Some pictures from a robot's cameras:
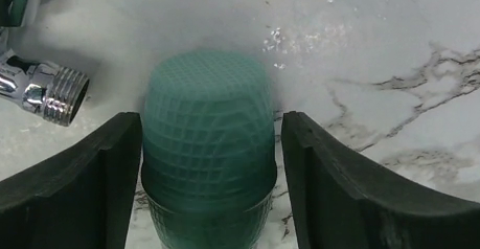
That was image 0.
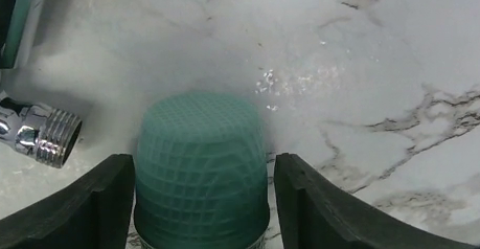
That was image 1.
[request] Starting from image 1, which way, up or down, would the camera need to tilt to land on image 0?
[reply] down
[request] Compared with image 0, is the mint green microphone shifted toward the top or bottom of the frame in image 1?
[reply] bottom
